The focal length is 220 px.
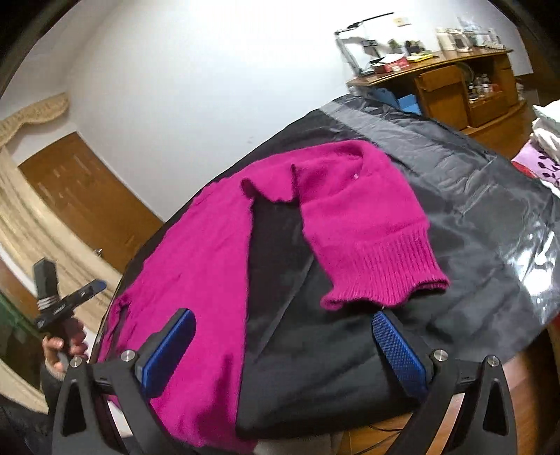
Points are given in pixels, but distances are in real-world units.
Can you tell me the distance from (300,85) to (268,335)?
1698 mm

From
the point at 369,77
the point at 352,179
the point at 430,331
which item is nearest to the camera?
the point at 430,331

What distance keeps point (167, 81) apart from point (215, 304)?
182.4cm

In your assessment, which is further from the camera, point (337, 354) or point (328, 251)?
point (328, 251)

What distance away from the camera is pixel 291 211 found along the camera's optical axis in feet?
0.752

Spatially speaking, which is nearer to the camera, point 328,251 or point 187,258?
point 328,251

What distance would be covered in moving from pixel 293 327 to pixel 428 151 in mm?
190

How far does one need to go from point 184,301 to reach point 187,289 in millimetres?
21

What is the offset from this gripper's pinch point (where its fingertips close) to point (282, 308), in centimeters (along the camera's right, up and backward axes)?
(-0.1, -0.9, -2.2)

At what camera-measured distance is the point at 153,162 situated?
1567 millimetres

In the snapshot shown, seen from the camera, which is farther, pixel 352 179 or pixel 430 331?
pixel 352 179

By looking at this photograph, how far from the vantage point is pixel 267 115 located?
4.709 ft

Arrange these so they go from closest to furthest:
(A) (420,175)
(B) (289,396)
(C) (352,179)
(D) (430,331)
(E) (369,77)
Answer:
(D) (430,331) < (B) (289,396) < (A) (420,175) < (C) (352,179) < (E) (369,77)

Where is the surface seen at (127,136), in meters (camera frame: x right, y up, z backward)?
(-1.370, 0.957, -1.365)

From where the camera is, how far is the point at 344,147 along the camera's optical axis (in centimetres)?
23.3

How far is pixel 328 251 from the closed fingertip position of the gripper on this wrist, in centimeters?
4.7

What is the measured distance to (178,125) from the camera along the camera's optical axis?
4.599ft

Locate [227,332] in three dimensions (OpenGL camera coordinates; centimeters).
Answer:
(-4.6, -7.2, -16.5)

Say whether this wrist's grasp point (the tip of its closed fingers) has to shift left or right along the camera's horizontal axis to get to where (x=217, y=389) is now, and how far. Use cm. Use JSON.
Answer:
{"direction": "left", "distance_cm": 4.9}

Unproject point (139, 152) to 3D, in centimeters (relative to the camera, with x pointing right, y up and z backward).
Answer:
(-127.7, 82.0, -148.4)

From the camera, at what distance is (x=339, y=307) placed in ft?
0.407

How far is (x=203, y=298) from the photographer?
0.221 m

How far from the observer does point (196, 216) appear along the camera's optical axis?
458 millimetres

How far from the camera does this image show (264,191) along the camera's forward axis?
27.5cm

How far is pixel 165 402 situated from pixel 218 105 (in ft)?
5.726

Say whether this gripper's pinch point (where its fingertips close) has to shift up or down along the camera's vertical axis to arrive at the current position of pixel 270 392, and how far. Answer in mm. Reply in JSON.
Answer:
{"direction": "down", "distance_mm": 54}

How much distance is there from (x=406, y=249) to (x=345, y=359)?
0.072m
